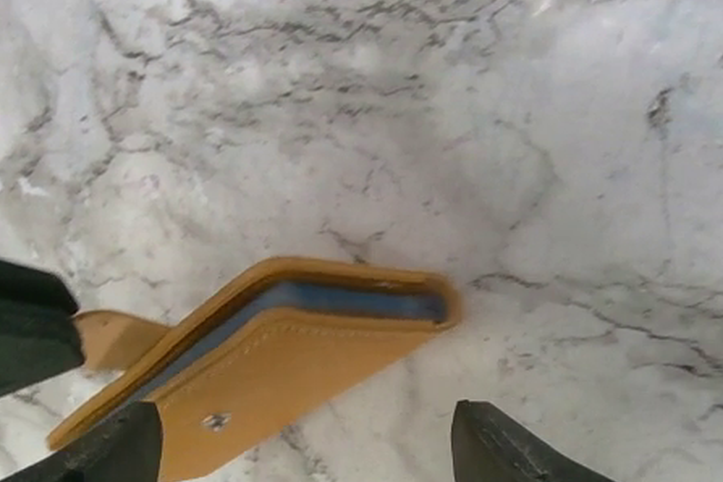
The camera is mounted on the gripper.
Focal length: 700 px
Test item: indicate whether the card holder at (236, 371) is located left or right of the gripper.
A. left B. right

A. left

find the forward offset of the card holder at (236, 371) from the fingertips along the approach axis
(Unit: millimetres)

14 mm

